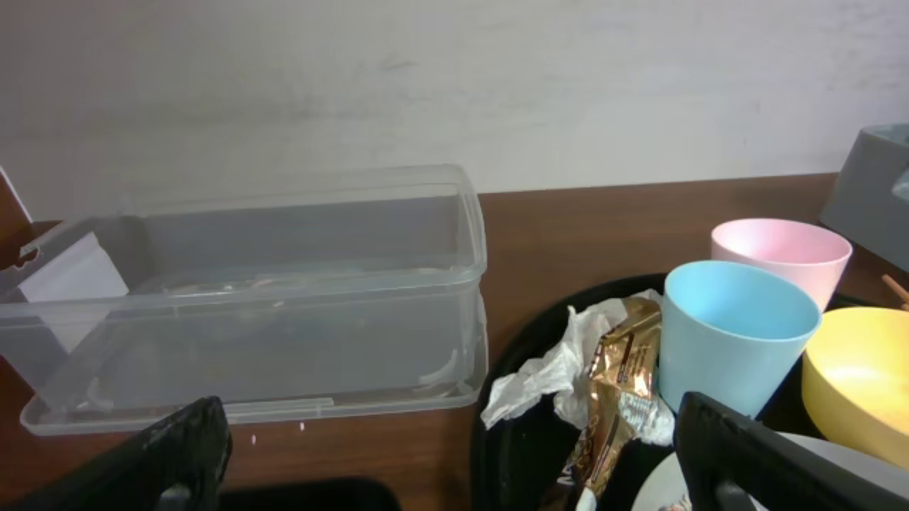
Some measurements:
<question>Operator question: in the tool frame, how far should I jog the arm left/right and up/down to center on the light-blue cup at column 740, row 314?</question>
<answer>right by 18.4 cm, down by 9.1 cm</answer>
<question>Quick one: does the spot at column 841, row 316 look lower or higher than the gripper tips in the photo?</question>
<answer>higher</answer>
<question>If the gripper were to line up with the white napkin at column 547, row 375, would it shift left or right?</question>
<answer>right</answer>
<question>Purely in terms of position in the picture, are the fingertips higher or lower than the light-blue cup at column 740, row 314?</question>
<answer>lower</answer>
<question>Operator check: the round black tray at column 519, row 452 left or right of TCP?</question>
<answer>right</answer>
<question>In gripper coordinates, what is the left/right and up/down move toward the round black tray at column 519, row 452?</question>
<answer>right by 3.8 cm, down by 15.3 cm</answer>
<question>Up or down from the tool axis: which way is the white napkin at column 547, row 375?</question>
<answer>down</answer>
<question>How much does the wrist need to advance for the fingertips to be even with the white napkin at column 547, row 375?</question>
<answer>15.4 cm</answer>
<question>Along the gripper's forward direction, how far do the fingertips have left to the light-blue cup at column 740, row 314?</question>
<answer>17.9 cm</answer>
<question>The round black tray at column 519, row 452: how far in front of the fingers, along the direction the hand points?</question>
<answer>12.5 cm</answer>
